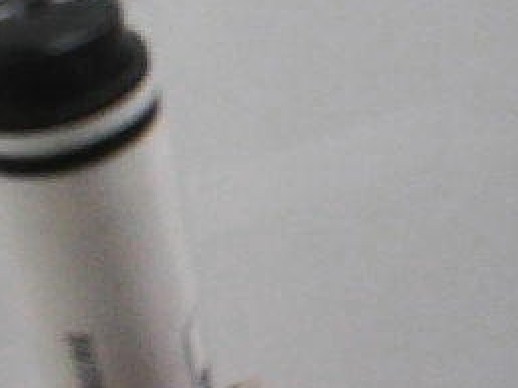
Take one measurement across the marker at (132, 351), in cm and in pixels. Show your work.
Real size ≈ 1.4 cm
Endpoints: (42, 377), (198, 333)
Size in pixels = √((198 - 42)² + (377 - 333)²) = 162 px
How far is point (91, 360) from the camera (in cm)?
8.0
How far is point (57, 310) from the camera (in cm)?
7.7
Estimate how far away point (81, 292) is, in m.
0.076
